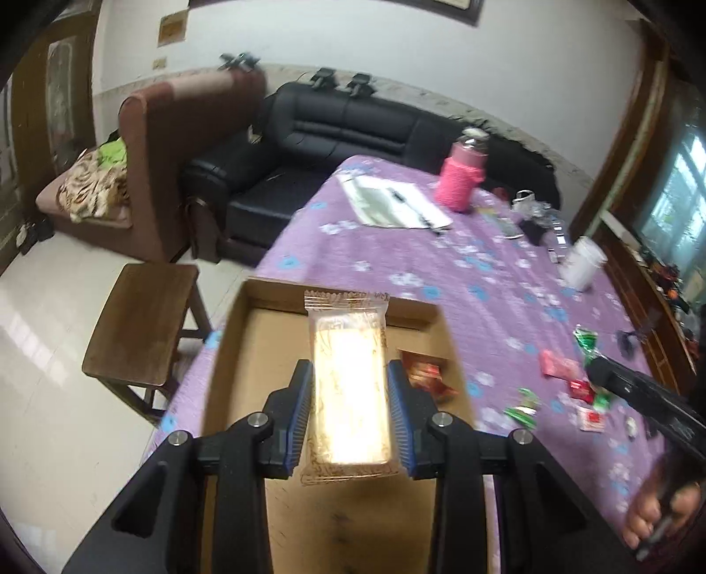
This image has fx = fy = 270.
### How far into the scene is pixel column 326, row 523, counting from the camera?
144 mm

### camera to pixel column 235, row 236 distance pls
1155 mm

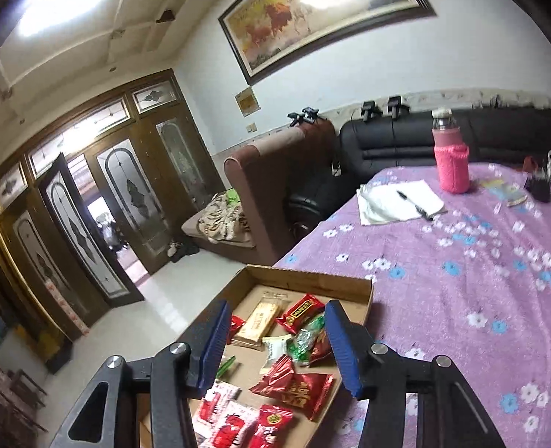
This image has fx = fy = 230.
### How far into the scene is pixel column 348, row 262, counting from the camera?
346 mm

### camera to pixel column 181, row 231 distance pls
2915 mm

